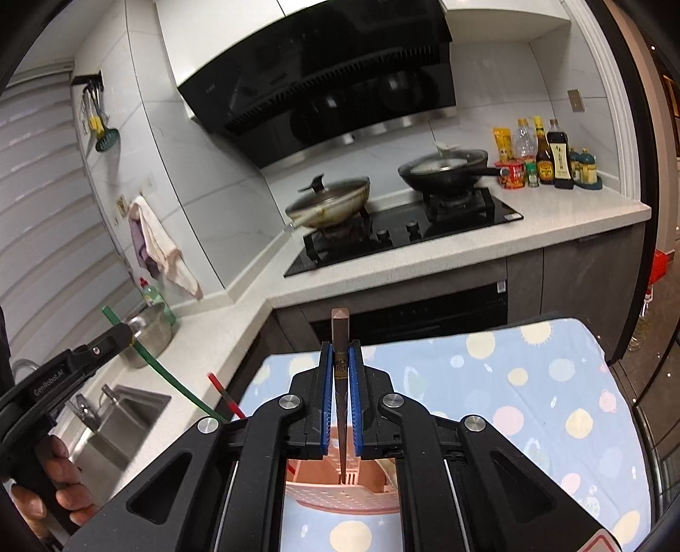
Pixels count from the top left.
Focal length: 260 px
Which is the more faraway one, the spot at x=377, y=504 or the spot at x=219, y=129?
Answer: the spot at x=219, y=129
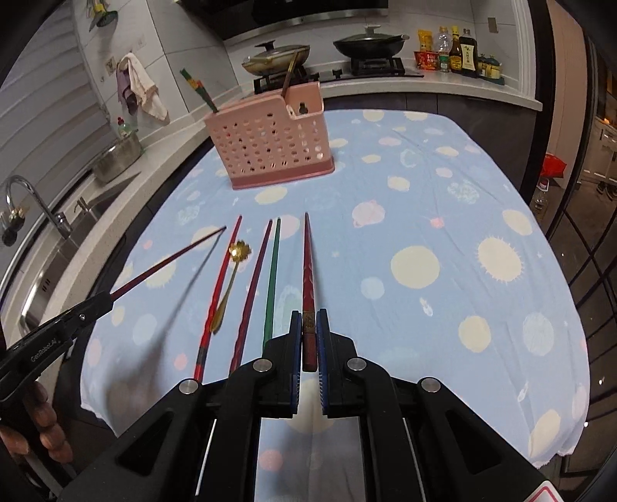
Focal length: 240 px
Which is the more faraway one, the spot at x=267, y=171 or the spot at x=477, y=226?
Answer: the spot at x=267, y=171
